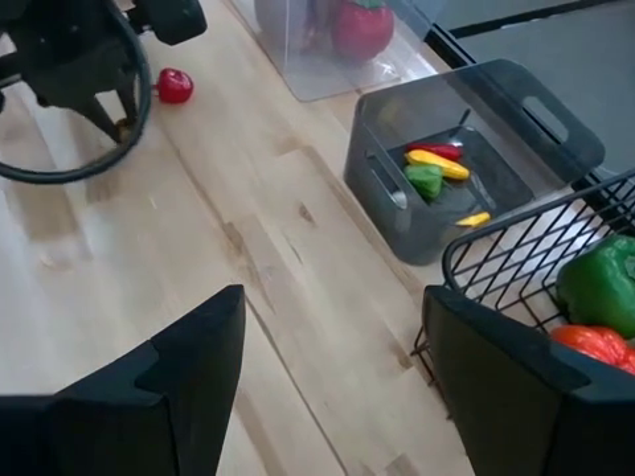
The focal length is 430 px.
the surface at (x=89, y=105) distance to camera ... 13 in
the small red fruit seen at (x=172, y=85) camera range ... 16 in
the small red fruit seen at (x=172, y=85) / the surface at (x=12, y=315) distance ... 10 in
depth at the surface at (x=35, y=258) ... 12 in
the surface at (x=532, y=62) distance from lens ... 83 in
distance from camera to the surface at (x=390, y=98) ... 15 in
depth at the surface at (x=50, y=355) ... 11 in
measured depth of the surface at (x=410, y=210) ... 13 in
